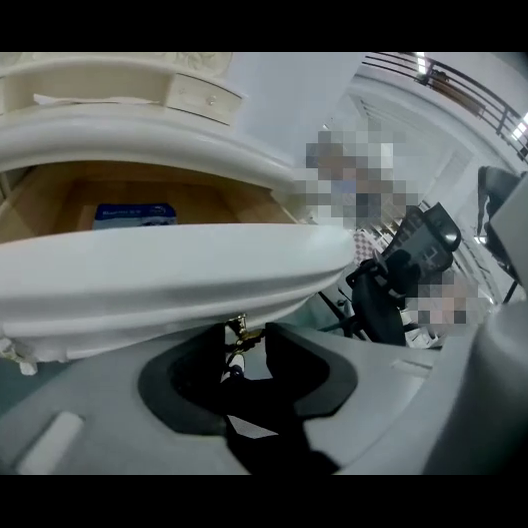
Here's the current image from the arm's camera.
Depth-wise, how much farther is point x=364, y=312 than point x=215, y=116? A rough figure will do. About 464mm
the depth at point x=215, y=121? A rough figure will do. About 267mm
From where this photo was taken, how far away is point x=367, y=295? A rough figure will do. About 779mm
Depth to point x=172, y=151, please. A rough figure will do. About 81mm
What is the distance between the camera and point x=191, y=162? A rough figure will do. About 97mm
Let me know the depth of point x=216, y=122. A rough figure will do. About 266mm
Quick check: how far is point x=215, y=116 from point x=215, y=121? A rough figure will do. About 13mm
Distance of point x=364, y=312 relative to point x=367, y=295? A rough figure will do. About 114mm
